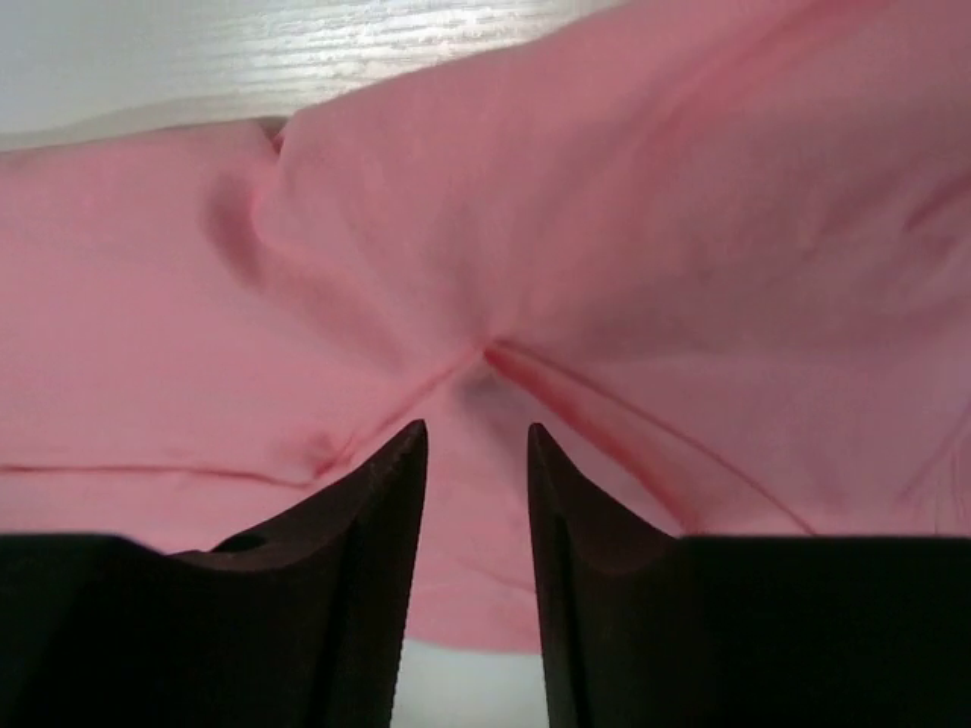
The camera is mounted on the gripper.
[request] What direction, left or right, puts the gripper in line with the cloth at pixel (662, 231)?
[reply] right
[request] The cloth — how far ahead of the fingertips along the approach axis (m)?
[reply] 0.041m
